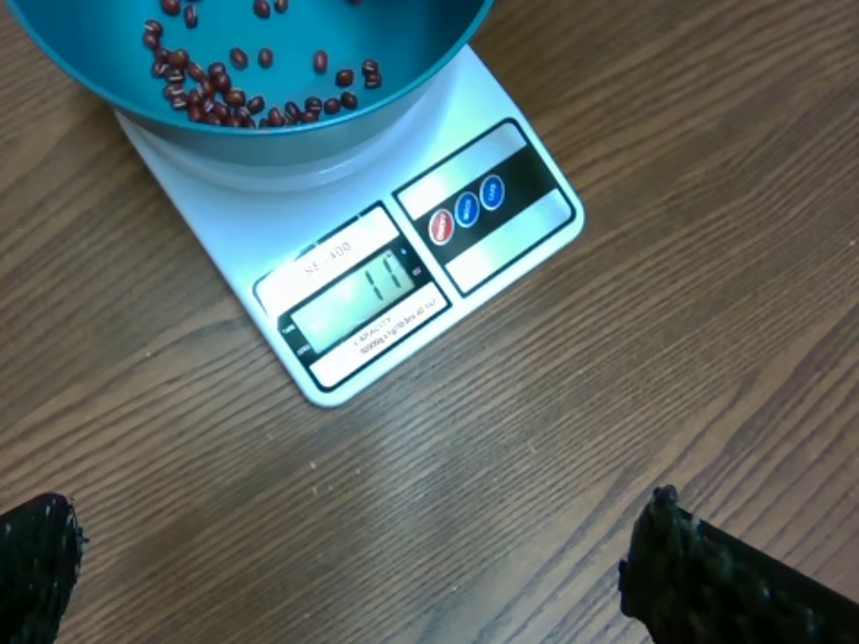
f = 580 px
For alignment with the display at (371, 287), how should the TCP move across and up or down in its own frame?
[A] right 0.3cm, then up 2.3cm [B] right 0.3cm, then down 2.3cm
B

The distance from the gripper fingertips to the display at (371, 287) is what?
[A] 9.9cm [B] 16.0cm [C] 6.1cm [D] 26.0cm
B

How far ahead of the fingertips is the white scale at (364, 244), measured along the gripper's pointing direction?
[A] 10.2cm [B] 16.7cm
B

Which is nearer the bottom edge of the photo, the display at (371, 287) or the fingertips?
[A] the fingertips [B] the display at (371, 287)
A

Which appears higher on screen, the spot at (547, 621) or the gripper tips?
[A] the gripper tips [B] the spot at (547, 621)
A

